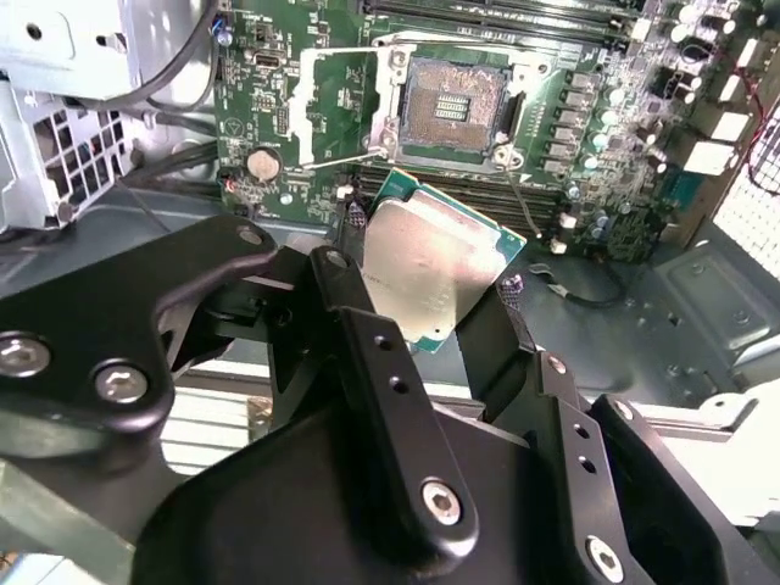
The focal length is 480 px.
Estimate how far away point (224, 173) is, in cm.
30.6
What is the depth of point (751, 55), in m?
0.26
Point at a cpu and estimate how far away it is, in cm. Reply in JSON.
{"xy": [427, 261], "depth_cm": 14.7}
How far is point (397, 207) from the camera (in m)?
0.14
